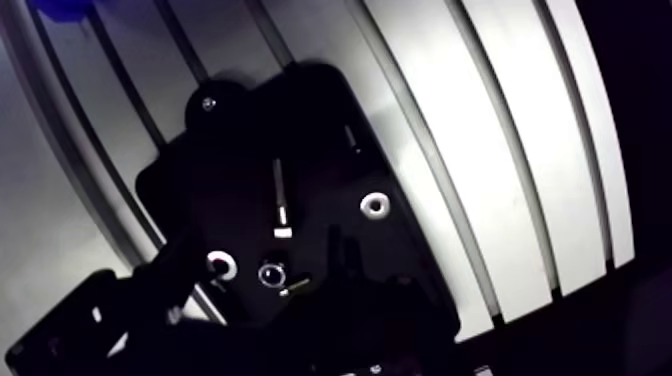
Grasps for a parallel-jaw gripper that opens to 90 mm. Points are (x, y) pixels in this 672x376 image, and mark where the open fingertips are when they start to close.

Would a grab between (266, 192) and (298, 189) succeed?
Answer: Yes

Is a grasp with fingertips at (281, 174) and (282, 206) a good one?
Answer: No

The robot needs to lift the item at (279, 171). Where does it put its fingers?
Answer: [[239, 207], [328, 205]]

